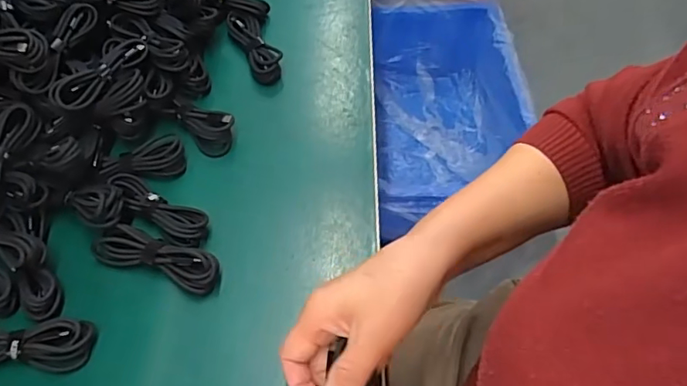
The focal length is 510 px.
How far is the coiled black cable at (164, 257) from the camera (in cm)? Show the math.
Endpoints: (95, 238), (220, 282)
Actual size ≈ 11.0 cm
Apparent size = √((220 − 95)² + (282 − 238)²) = 133 px
Depth = focal length × actual size ÷ apparent size = 510 × 11.0 ÷ 133 = 42.2 cm
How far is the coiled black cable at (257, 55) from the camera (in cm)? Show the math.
Endpoints: (232, 13), (274, 85)
Actual size ≈ 9.4 cm
Apparent size = √((274 − 232)² + (85 − 13)²) = 83 px
Depth = focal length × actual size ÷ apparent size = 510 × 9.4 ÷ 83 = 57.8 cm
